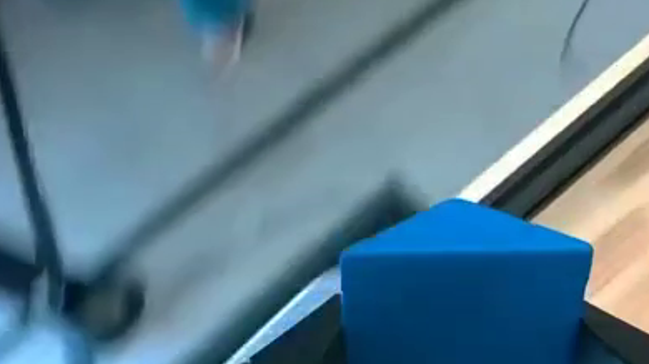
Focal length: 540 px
Depth of the blue wedge-shaped block @ column 461, row 318 from the viewer?
9cm
whether pixel column 78, row 237 is farther from the viewer than pixel column 324, row 361
yes
Is the camera more than 300cm away from pixel column 395, row 84?
no
distance camera pixel column 310, row 138
162cm
In terms of distance to the camera, which is greater: pixel column 171, row 193 or pixel column 111, row 101?
pixel column 111, row 101
Give the depth of pixel column 245, row 185 relative to the camera.
162cm
Give an estimate of the distance between pixel column 111, row 101 and pixel column 324, row 361.
218cm
Any idea how far the blue wedge-shaped block @ column 461, row 318 is from pixel column 171, row 193?
171cm
